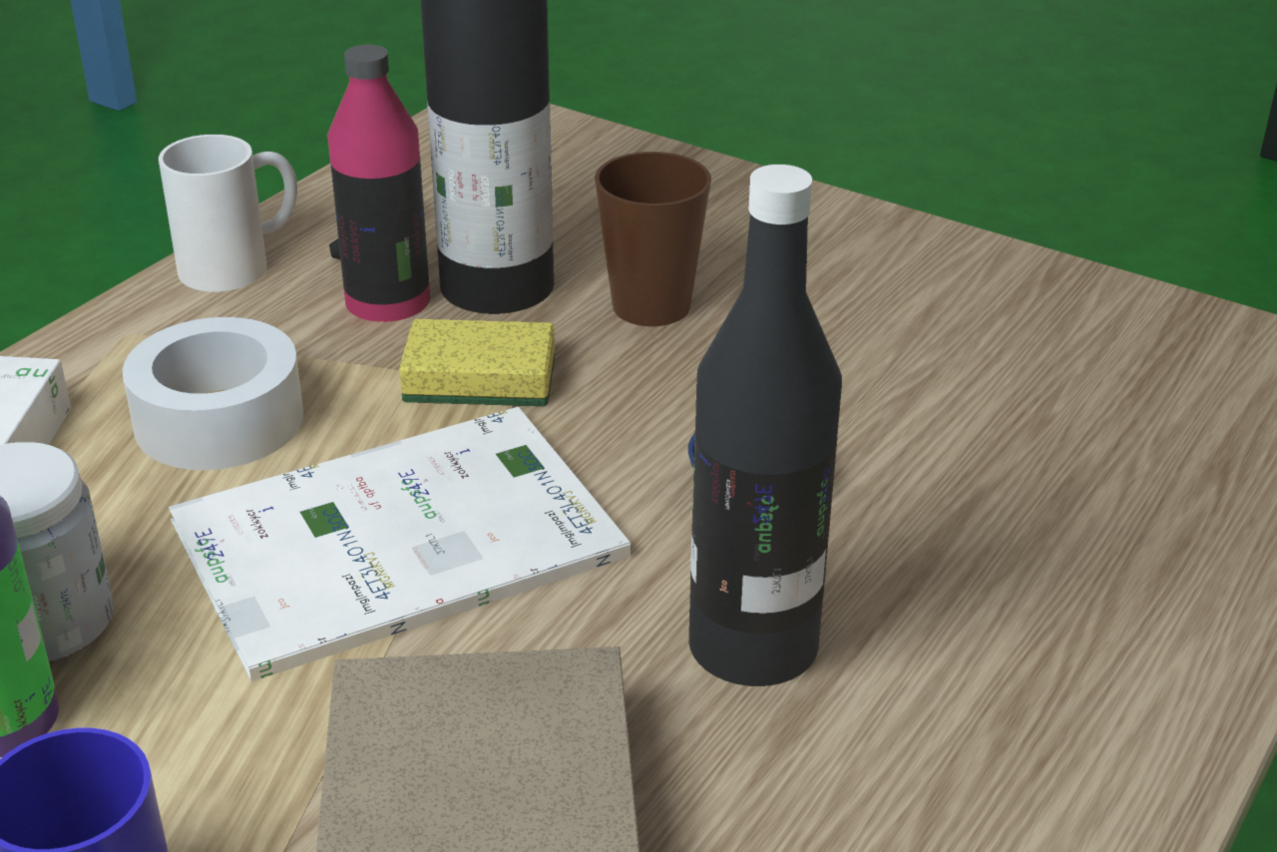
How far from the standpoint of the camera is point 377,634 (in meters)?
1.02

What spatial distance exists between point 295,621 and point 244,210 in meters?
0.42

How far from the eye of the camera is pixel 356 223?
4.152ft

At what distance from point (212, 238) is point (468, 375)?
0.835ft

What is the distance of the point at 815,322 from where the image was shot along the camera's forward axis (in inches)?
35.14

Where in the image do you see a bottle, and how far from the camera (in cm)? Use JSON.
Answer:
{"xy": [378, 195], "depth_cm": 125.0}

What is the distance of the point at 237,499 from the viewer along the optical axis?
1.11 metres

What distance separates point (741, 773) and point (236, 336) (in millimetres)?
492

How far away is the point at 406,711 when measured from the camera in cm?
91.6

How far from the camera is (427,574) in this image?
105.5cm

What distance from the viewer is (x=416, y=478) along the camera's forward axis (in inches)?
44.62

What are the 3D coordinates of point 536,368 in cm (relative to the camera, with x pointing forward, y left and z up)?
(120.6, 7.0, 3.9)

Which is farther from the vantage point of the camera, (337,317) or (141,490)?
(337,317)

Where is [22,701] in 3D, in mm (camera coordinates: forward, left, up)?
(935, 328, -147)

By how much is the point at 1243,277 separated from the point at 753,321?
1.88 metres

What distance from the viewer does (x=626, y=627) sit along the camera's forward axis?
1036mm

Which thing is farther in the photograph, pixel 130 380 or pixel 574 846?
pixel 130 380

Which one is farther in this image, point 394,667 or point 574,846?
point 394,667
